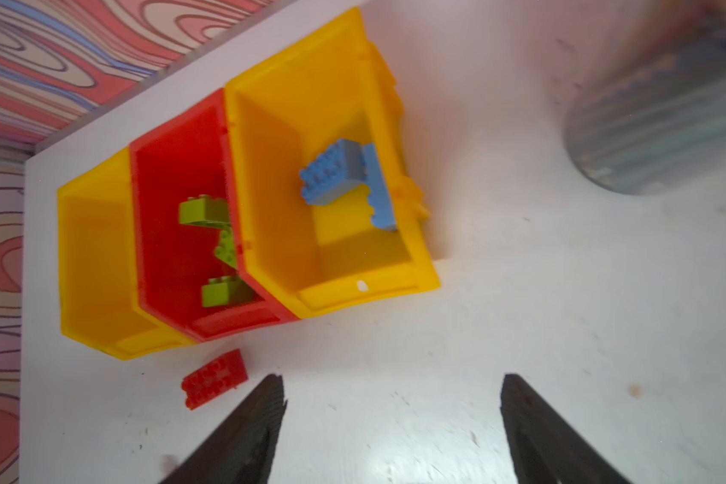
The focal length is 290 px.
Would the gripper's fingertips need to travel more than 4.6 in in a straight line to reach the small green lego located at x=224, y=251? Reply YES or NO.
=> YES
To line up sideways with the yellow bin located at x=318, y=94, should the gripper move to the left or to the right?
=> left
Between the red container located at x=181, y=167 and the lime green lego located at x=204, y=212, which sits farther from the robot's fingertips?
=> the red container
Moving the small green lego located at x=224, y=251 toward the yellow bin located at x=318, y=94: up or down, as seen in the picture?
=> up
